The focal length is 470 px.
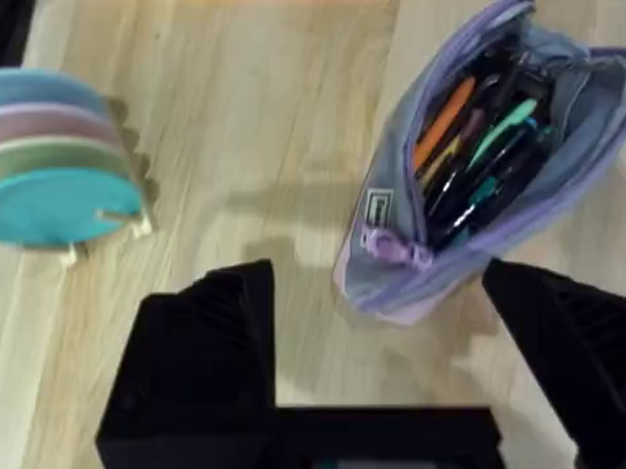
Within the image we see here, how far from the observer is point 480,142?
0.33 m

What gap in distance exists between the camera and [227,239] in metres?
0.38

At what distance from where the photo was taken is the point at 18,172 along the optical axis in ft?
0.89

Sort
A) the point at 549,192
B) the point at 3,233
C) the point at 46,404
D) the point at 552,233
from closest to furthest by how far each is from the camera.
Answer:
the point at 549,192
the point at 3,233
the point at 552,233
the point at 46,404

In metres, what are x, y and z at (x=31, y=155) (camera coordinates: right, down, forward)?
(-0.170, -0.048, 0.274)

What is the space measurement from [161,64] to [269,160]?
0.13 meters

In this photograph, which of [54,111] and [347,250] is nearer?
[54,111]

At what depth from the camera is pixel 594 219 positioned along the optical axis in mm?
356

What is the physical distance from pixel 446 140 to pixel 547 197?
0.09 meters

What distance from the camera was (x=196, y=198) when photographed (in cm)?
38.2

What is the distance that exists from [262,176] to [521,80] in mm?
196

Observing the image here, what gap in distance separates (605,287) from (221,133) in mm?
306

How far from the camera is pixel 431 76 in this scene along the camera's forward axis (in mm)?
271

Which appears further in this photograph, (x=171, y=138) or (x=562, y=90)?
(x=171, y=138)

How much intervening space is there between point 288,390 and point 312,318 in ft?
0.19

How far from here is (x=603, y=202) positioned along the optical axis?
35.6 cm

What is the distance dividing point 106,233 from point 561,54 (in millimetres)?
359

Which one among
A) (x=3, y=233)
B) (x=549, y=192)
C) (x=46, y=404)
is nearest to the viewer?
(x=549, y=192)

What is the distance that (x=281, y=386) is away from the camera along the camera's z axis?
0.37 metres

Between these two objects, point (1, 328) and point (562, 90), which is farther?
point (1, 328)

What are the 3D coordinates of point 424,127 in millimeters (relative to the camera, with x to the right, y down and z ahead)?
(78, -76, 346)

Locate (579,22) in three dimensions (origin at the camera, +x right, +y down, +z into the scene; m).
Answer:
(0.192, -0.153, 0.363)

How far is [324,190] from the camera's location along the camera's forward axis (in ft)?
1.23
